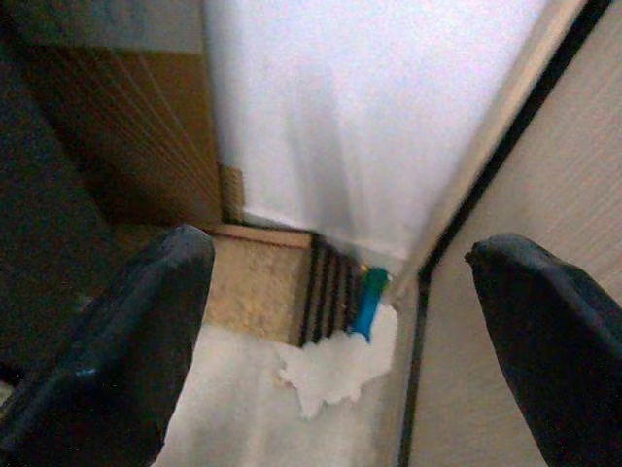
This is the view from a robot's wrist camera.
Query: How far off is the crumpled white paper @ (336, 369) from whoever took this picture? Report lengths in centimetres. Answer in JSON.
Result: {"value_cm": 74.1}
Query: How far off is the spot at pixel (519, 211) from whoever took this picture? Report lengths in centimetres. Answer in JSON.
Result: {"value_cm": 43.8}
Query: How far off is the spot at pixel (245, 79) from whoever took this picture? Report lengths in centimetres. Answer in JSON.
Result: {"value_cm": 59.2}
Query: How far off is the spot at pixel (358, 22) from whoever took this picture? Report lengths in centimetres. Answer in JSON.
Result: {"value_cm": 48.4}
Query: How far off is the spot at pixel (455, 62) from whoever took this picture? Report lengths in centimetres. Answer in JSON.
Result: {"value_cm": 48.9}
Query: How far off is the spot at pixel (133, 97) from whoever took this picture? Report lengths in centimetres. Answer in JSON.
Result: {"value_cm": 57.4}
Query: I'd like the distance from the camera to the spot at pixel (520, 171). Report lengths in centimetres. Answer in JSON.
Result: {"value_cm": 46.4}
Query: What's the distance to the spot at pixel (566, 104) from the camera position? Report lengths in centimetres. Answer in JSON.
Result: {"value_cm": 39.4}
